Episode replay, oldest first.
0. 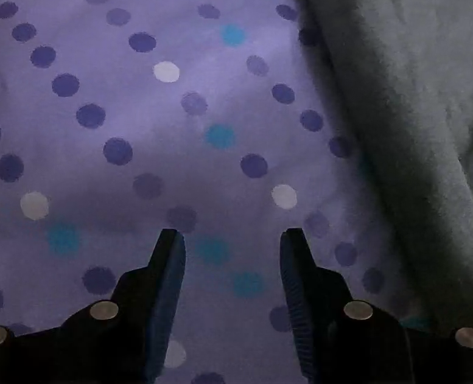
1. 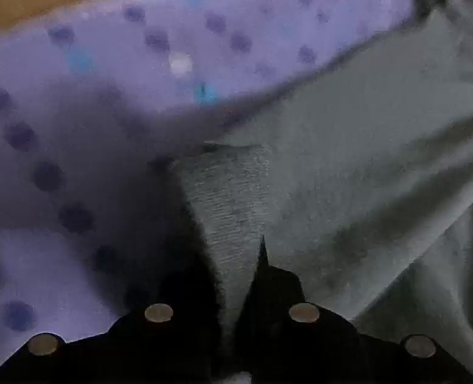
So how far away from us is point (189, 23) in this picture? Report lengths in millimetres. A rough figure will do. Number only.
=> 181
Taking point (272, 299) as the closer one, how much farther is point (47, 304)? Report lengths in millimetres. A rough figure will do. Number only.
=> 29
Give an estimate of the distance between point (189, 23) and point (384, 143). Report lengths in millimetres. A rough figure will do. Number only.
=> 129
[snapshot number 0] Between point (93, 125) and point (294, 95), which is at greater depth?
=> point (294, 95)
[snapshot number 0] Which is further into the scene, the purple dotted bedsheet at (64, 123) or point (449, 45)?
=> point (449, 45)
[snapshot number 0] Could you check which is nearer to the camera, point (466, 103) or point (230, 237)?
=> point (230, 237)
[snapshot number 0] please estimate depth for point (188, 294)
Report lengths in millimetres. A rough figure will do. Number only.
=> 142
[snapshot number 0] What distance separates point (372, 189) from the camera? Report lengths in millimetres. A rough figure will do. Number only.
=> 179
